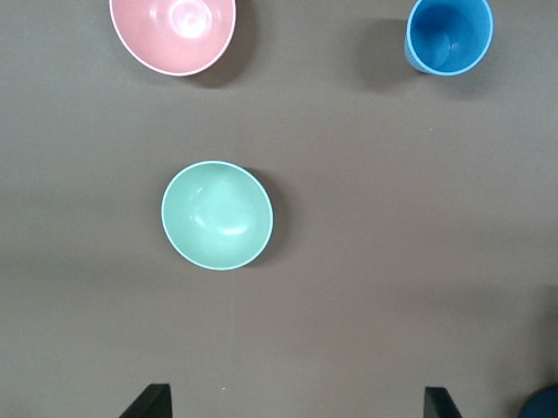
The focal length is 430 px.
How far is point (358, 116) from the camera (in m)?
0.541
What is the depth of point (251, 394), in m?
0.653
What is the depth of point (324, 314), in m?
0.616
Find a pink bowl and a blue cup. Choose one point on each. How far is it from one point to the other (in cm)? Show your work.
Pink bowl: pixel (173, 17), depth ~ 49.7 cm
Blue cup: pixel (449, 28), depth ~ 49.3 cm
Offset across the image ~ 32.1 cm
Depth offset = 49.7 - 49.3 = 0.4 cm
Distance = sqrt(offset across the image**2 + depth offset**2) = sqrt(32.1**2 + 0.4**2) = 32.1 cm
